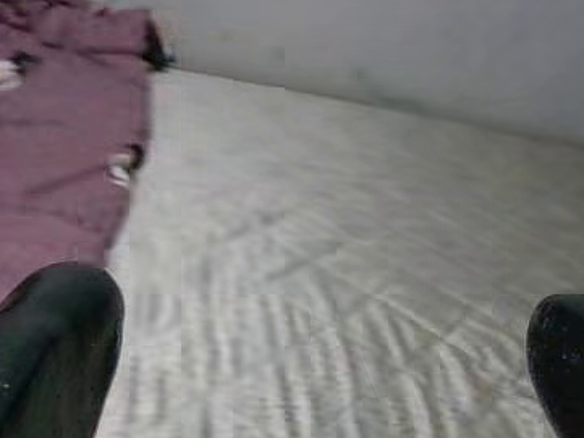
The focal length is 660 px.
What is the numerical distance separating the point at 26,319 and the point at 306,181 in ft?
3.128

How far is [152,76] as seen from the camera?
4.172ft

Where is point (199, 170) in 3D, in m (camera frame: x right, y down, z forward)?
(-0.137, -0.070, 0.975)

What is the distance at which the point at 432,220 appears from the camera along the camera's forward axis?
39.98 inches

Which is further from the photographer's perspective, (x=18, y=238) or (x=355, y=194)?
(x=355, y=194)

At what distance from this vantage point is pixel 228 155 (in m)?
1.044

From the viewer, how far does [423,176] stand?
1158 mm

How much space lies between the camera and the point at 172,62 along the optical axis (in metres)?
1.356

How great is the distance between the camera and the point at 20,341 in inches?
2.85

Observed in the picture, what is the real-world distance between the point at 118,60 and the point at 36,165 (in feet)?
1.335

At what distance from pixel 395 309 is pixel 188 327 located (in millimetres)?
255

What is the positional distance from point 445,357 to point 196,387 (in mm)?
287

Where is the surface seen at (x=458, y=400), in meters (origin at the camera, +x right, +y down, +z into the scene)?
(0.170, 0.186, 0.664)

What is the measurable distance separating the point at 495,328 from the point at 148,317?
41.8 cm

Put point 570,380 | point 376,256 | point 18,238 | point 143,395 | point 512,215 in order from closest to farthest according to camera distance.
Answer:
point 570,380 < point 143,395 < point 18,238 < point 376,256 < point 512,215

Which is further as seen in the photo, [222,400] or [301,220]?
[301,220]

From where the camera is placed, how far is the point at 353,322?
737mm

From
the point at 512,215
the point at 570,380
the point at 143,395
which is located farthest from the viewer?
the point at 512,215

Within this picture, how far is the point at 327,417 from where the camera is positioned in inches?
23.51

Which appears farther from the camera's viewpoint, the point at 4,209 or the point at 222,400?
the point at 4,209

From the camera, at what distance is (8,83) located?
39.23 inches

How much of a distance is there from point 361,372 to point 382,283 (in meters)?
0.182

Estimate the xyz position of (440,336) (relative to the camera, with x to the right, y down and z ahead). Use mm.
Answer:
(171, 137, 752)
